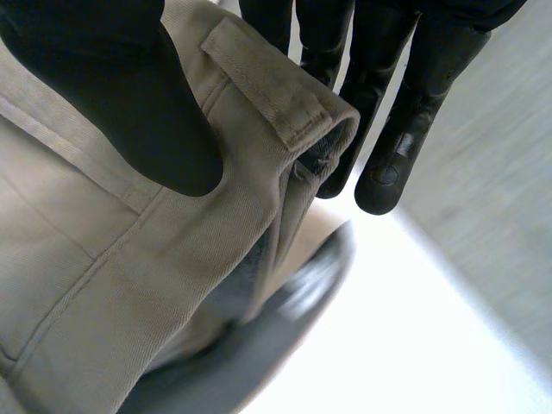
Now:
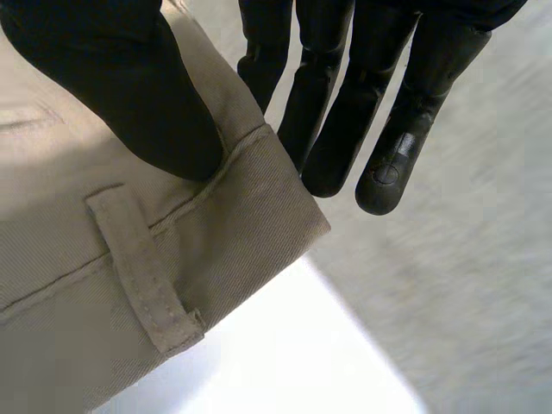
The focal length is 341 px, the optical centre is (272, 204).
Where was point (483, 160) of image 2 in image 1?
out of view
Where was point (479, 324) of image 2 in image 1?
out of view
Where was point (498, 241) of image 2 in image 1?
out of view
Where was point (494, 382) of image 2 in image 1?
out of view
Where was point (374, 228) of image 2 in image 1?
[533, 207]
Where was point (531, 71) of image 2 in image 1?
out of view
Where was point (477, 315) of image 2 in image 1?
out of view
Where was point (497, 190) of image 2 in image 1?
out of view
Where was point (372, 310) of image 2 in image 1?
[529, 304]
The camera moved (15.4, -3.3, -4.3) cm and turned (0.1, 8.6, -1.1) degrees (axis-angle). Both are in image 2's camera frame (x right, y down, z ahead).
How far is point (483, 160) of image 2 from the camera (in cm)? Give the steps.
Match in image 1: out of view, so can't triangulate
Estimated depth: about 59.2 cm
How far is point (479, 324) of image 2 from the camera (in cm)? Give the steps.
Match in image 1: out of view, so can't triangulate
Estimated depth: about 62.2 cm
